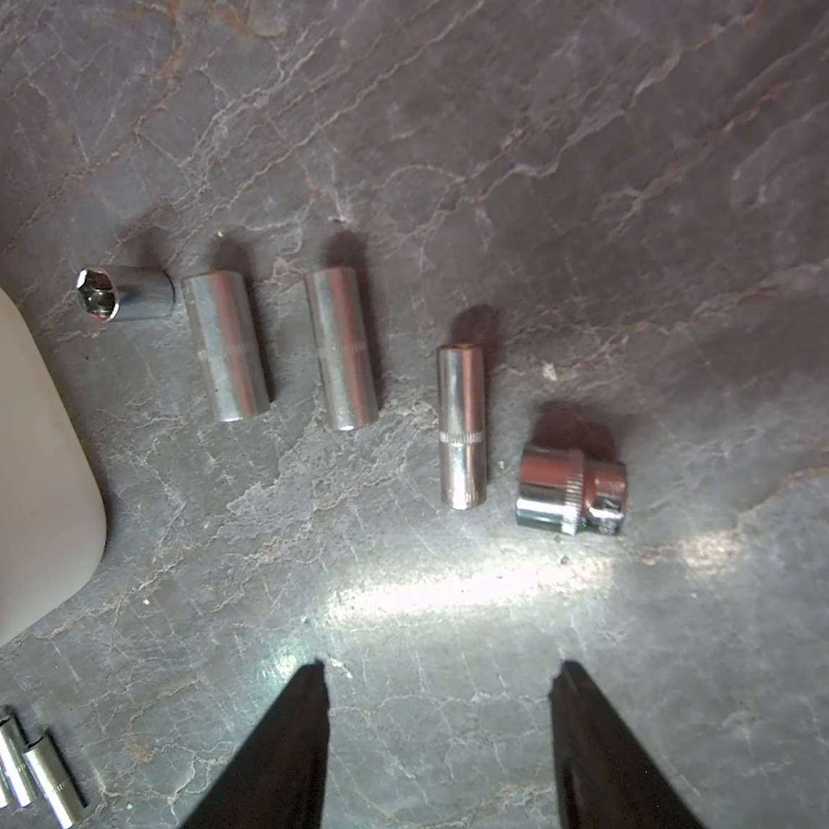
Q: Give the lateral move that would center the gripper on the slim steel socket located at 334,293. Report lengths in mm.
A: left 32
Q: Seen from my wrist camera, is the slim steel socket located at 334,293 above or below my line, and how far (mm)?
A: up 55
Q: How far forward along the gripper's axis does the slim steel socket located at 334,293 sit relative to the gripper's fingertips (mm)? Digits only.
A: 87
